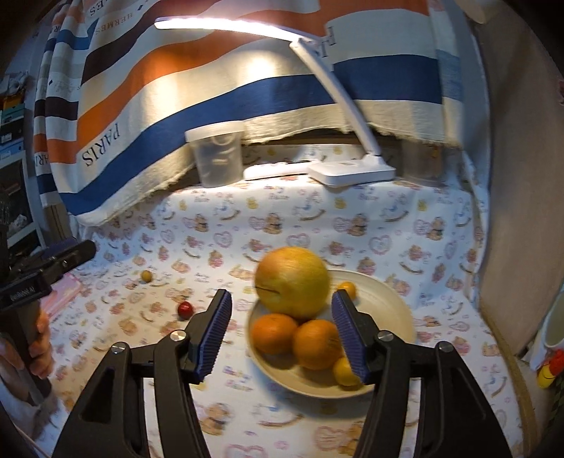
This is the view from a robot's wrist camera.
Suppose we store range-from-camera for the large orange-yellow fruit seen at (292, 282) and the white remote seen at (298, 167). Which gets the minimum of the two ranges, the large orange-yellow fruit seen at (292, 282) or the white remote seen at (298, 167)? the large orange-yellow fruit
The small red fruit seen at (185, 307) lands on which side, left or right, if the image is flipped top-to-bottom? left
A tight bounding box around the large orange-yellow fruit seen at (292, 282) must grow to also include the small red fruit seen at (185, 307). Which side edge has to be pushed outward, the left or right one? left
